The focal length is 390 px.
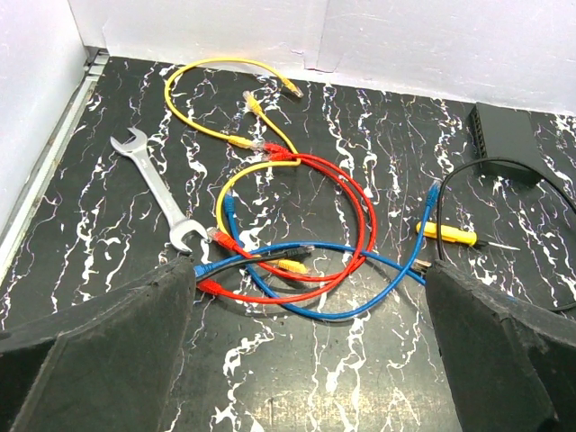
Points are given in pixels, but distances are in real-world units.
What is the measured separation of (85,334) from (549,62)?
0.843 metres

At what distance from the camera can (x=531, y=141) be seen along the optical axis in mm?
640

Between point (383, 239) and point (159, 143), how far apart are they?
34.5 cm

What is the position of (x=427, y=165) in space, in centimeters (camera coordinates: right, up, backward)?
(22.6, 8.2, -61.3)

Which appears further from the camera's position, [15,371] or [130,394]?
[130,394]

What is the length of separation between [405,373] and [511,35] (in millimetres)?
593

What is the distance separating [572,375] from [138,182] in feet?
1.736

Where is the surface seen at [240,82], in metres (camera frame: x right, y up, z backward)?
(-0.080, 0.230, -0.678)

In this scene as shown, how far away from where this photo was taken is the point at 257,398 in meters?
0.388

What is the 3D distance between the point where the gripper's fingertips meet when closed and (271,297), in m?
0.313

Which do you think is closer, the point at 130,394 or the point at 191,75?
the point at 130,394

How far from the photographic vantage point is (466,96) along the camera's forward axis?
2.417 feet

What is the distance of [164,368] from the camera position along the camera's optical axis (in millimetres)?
123

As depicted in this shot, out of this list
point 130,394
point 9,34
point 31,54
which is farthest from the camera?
point 31,54

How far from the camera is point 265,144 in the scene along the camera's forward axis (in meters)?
0.586

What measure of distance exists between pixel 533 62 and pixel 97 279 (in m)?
0.780

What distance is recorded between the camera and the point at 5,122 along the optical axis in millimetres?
499

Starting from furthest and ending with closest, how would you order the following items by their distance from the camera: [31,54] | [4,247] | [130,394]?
[31,54]
[4,247]
[130,394]

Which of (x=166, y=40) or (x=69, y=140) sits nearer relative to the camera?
(x=69, y=140)

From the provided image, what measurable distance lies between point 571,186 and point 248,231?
550mm

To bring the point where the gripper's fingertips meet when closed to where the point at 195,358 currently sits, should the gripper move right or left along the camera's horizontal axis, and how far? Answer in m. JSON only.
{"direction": "left", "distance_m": 0.102}

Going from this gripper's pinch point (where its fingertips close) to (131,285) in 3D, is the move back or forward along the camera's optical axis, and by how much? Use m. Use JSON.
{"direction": "back", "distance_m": 0.034}

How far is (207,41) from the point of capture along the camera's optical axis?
26.76 inches

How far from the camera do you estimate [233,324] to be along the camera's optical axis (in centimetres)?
43.0

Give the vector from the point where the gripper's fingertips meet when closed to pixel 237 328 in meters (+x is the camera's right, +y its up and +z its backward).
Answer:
(-0.063, -0.103, -0.278)

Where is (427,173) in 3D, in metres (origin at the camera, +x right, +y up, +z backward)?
(0.220, 0.068, -0.603)

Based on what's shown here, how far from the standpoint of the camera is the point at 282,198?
54.0 centimetres
